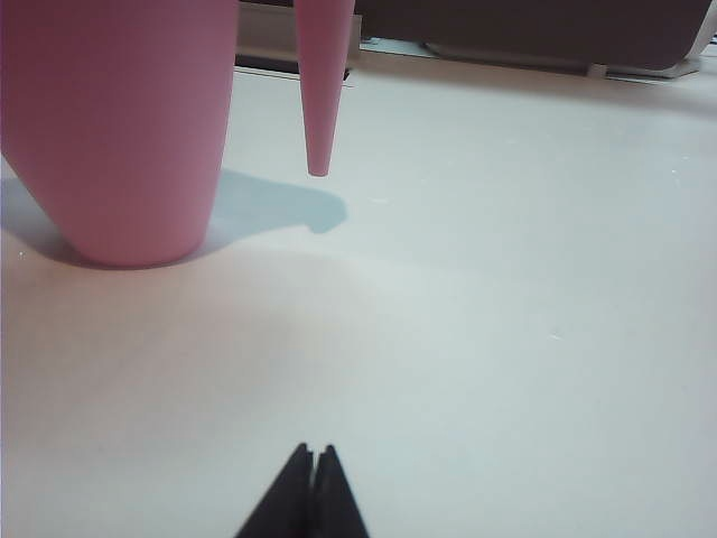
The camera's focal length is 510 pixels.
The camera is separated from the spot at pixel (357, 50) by 0.702 meters.
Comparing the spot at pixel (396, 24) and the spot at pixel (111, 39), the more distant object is the spot at pixel (396, 24).
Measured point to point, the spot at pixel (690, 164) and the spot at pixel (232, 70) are 0.455 meters apart.
